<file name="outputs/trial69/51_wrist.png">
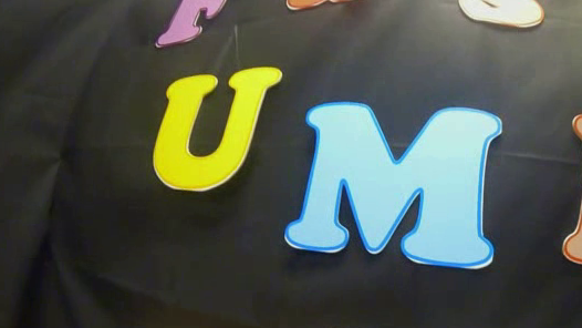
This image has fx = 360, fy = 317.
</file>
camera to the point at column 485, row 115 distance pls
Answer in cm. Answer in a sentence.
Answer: By my estimate, the point at column 485, row 115 is 50.5 centimeters from the camera.
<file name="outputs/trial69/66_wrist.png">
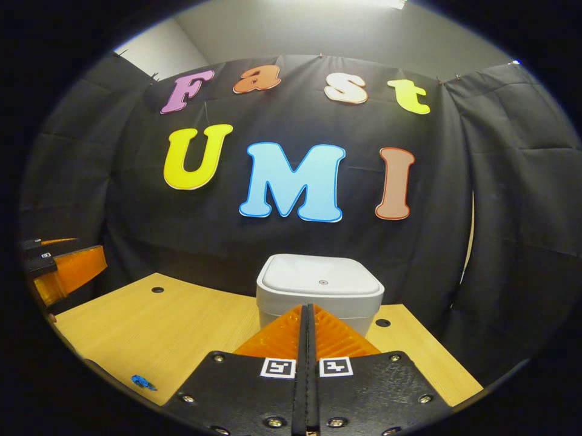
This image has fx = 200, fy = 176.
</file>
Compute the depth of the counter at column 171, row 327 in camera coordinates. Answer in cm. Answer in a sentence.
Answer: The picture puts the counter at column 171, row 327 at a depth of 38.3 centimeters.
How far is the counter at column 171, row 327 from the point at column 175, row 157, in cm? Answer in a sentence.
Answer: The distance from the counter at column 171, row 327 to the point at column 175, row 157 is 68.7 centimeters.
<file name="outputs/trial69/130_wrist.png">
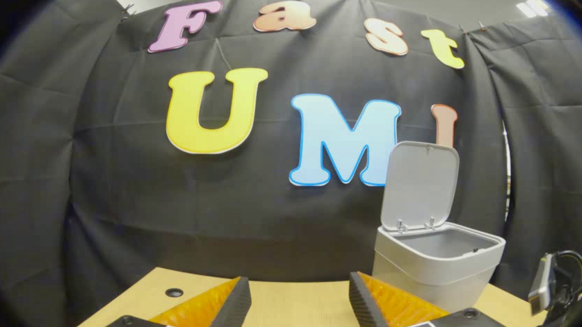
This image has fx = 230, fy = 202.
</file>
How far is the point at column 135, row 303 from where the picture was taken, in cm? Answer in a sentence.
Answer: The camera sees the point at column 135, row 303 at a depth of 37.7 centimeters.
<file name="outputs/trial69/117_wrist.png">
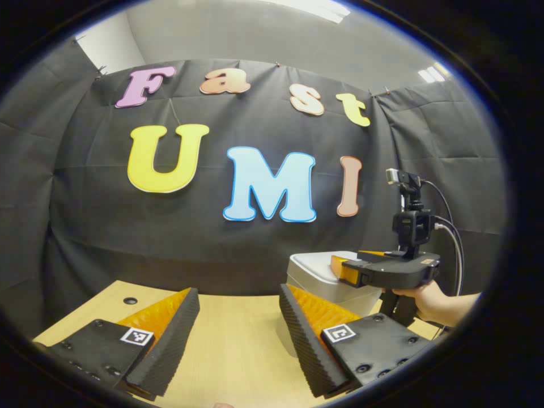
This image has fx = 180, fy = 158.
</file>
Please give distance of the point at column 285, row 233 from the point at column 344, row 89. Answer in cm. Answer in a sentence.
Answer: Going straight from the point at column 285, row 233 to the point at column 344, row 89 covers 118.7 centimeters.
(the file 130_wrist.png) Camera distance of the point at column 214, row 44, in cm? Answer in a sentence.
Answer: Measured from the camera, the point at column 214, row 44 is 72.0 centimeters away.
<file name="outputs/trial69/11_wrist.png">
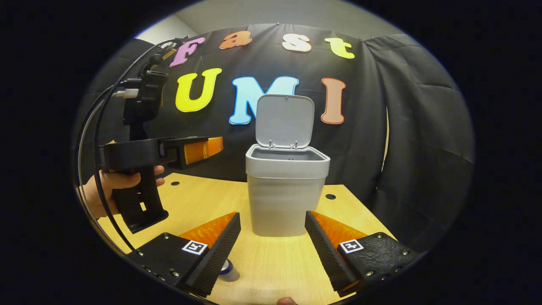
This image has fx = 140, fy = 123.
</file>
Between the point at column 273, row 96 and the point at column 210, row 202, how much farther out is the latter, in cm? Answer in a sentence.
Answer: The depth gap between the point at column 273, row 96 and the farther point at column 210, row 202 is 11.2 centimeters.
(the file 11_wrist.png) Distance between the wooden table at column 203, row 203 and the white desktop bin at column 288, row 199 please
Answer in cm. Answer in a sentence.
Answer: Between the wooden table at column 203, row 203 and the white desktop bin at column 288, row 199, the distance is 38.7 centimeters.
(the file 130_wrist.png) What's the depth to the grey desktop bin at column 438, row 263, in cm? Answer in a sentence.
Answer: The camera is separated from the grey desktop bin at column 438, row 263 by 22.5 centimeters.
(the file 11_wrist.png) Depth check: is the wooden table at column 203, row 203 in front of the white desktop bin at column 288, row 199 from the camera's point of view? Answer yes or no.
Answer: no
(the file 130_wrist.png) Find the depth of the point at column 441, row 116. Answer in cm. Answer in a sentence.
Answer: The point at column 441, row 116 is at a depth of 75.7 centimeters.
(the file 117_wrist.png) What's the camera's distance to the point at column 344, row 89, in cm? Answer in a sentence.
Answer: The point at column 344, row 89 sits 97.8 centimeters from the camera.
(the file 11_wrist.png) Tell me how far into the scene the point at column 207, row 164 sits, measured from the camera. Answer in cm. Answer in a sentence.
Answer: The range from the camera to the point at column 207, row 164 is 71.6 centimeters.
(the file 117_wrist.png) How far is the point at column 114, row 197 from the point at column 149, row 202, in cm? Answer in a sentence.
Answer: Going straight from the point at column 114, row 197 to the point at column 149, row 202 covers 17.7 centimeters.
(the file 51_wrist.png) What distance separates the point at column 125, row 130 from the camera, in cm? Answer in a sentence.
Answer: The estimated depth of the point at column 125, row 130 from the camera is 82.9 centimeters.
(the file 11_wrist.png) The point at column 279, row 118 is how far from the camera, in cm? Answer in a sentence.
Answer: Along the camera's viewing axis, the point at column 279, row 118 is 41.8 centimeters out.
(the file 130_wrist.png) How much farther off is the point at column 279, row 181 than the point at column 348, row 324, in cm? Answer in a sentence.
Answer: The additional distance from the camera to the point at column 279, row 181, beyond the point at column 348, row 324, is 29.7 centimeters.
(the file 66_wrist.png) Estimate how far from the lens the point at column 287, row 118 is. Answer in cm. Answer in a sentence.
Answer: The estimated depth of the point at column 287, row 118 from the camera is 62.1 centimeters.
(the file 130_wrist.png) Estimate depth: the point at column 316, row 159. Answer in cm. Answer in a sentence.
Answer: The point at column 316, row 159 sits 69.6 centimeters from the camera.
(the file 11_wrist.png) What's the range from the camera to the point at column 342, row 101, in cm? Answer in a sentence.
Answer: The scene depth at the point at column 342, row 101 is 61.6 centimeters.
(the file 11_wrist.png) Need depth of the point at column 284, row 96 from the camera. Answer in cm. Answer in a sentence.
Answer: The distance from the camera to the point at column 284, row 96 comes out to 38.5 centimeters.
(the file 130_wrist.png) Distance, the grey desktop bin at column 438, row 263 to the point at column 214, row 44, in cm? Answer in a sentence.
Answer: As the crow flies, the grey desktop bin at column 438, row 263 to the point at column 214, row 44 is 98.3 centimeters.
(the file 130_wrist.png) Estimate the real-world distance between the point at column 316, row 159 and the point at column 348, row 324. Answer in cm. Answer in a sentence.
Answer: The distance separating the point at column 316, row 159 and the point at column 348, row 324 is roughly 55.4 centimeters.
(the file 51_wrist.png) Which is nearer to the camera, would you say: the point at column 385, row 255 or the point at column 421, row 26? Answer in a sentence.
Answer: The nearer to the camera, of the point at column 385, row 255 and the point at column 421, row 26, is the point at column 385, row 255.
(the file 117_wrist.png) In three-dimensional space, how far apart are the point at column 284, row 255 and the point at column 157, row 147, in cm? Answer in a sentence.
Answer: A string stretched from the point at column 284, row 255 to the point at column 157, row 147 would measure 76.7 centimeters.
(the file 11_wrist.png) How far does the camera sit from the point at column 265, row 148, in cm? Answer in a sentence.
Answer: The point at column 265, row 148 has a depth from the camera of 44.3 centimeters.
